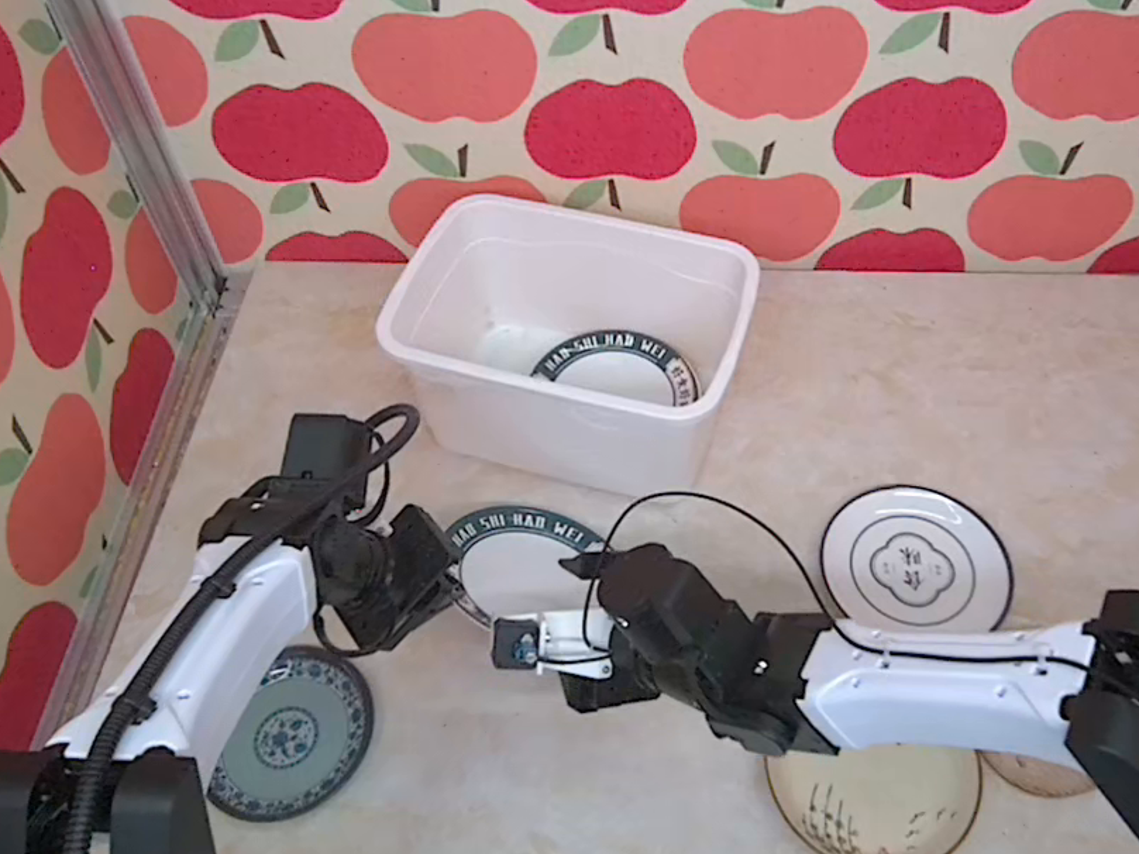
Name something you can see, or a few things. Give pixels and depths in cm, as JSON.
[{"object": "white plastic bin", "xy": [477, 289], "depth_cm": 108.7}, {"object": "white plate with black ring", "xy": [897, 557], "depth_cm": 99.3}, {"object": "cream plate with plant drawing", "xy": [876, 813], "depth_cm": 83.8}]
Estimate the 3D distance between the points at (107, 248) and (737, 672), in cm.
80.6
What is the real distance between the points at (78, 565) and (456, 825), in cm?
46.6
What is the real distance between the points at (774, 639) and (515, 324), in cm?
60.0
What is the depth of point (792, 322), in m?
1.21
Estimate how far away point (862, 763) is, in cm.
85.9
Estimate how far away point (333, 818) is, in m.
0.84
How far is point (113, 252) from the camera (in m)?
1.07
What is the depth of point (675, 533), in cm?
101.7
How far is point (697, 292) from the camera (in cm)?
106.8
